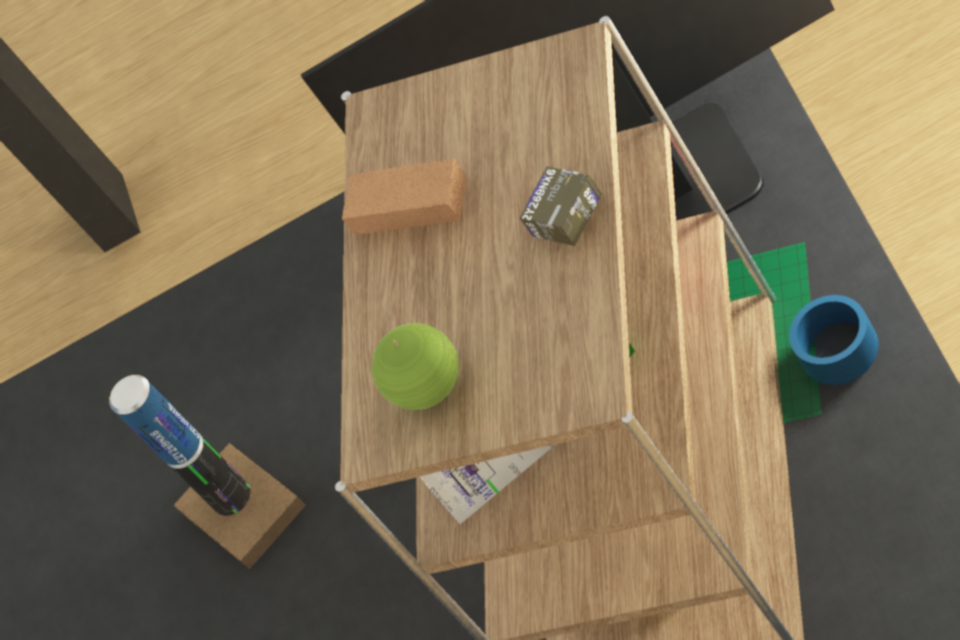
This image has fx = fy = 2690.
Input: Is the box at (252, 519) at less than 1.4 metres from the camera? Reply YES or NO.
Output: NO
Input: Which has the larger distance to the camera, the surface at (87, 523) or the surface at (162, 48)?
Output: the surface at (162, 48)
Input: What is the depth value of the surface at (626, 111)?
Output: 3.19 metres
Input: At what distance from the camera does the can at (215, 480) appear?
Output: 3.27 metres
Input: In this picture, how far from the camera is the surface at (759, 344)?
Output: 3.16 metres
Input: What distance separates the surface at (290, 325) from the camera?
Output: 3.49 metres
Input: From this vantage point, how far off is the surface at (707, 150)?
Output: 3.35 metres
